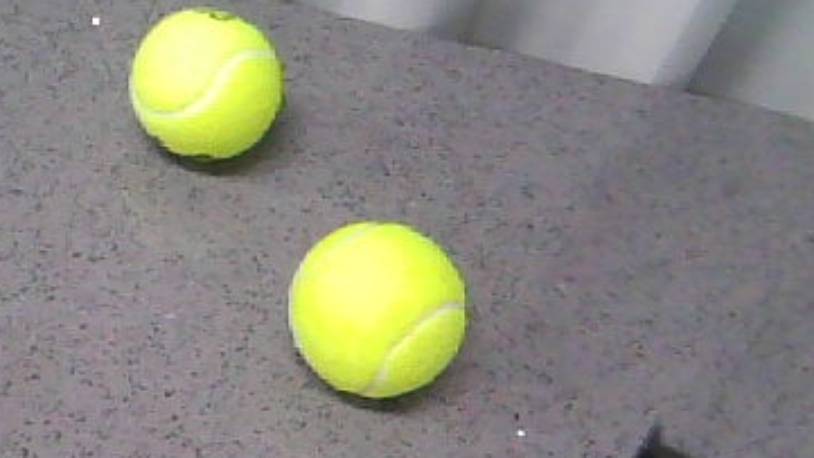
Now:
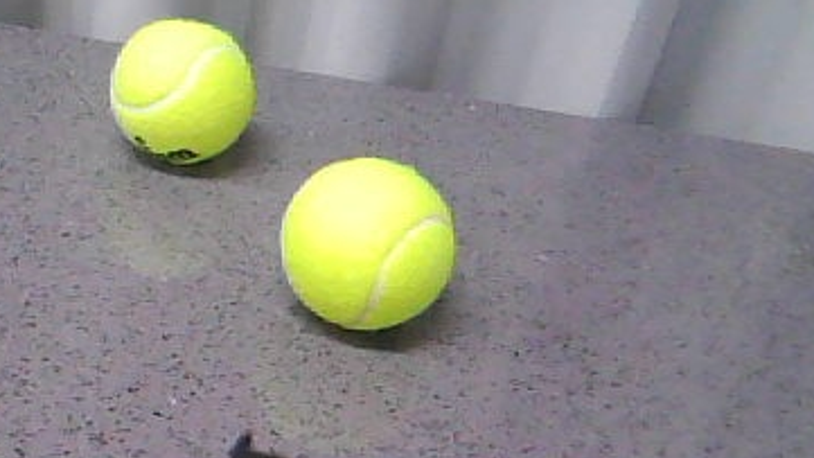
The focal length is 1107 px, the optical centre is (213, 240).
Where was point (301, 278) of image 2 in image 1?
[307, 349]
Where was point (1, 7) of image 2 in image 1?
out of view
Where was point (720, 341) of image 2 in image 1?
[726, 401]
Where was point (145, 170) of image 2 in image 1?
[163, 164]
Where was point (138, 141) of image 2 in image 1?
[157, 138]
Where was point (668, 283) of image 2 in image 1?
[686, 321]
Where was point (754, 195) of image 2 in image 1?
[797, 197]
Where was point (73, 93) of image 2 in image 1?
[95, 53]
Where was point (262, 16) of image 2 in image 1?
out of view
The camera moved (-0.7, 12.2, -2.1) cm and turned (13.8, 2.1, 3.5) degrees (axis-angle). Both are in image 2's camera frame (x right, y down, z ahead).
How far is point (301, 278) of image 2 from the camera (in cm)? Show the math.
In image 1: (307, 349)
Lens distortion: small
Corrected for the turn = (307, 349) rotated by (-13.8, -2.1, -3.5) degrees = (285, 624)
Disparity in y = 624 − 278 = 346 px
Pixels from centre = 624 − 240 = 384 px
Depth = (focal length × move down − pixels from centre × move ahead) / disparity = (1107 × 12.2 − 384 × (-2.1)) / 346 = (13505.4 − (-806.4)) / 346 = 14311.8 / 346 = 41.4 cm
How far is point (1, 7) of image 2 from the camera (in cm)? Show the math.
In image 1: out of view, so can't triangulate
Depth by eye ≈ 66.5 cm
